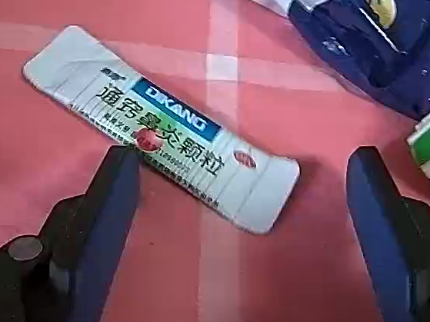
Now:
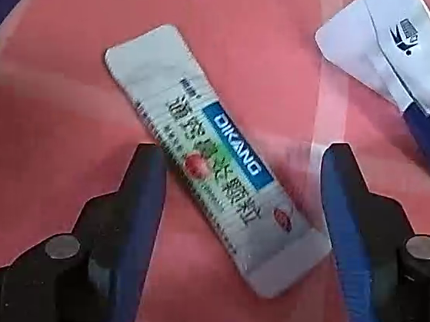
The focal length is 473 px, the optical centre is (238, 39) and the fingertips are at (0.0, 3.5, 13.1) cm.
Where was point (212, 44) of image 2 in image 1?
out of view
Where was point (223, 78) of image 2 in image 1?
[124, 15]
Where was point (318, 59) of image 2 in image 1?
out of view
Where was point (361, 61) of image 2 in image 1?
out of view
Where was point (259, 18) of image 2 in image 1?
out of view
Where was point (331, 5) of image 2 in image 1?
out of view
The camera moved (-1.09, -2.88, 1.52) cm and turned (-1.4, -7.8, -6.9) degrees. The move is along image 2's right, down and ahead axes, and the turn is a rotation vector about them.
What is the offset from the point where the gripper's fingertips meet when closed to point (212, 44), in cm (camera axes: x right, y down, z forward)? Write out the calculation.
Same point in image 1: out of view, so can't triangulate
Estimated depth ≈ 15.0 cm
Right of the camera = (x - centre x) * depth / focal length = (212 - 238) * 15.0 / 473 = -0.8 cm
Down from the camera = (y - centre y) * depth / focal length = (44 - 39) * 15.0 / 473 = 0.2 cm
Offset = (right, down, depth) - fingertips = (-0.8, 0.2, 15.0) - (0.0, 3.5, 13.1) = (-0.8, -3.3, 1.9) cm
Between the fingers? no
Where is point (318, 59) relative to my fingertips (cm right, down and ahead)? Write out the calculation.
Same point in image 1: out of view, so can't triangulate
Estimated depth ≈ 15.2 cm
Right of the camera = (x - centre x) * depth / focal length = (318 - 238) * 15.2 / 473 = 2.6 cm
Down from the camera = (y - centre y) * depth / focal length = (59 - 39) * 15.2 / 473 = 0.6 cm
Offset = (right, down, depth) - fingertips = (2.6, 0.6, 15.2) - (0.0, 3.5, 13.1) = (2.6, -2.9, 2.1) cm
Between the fingers? no
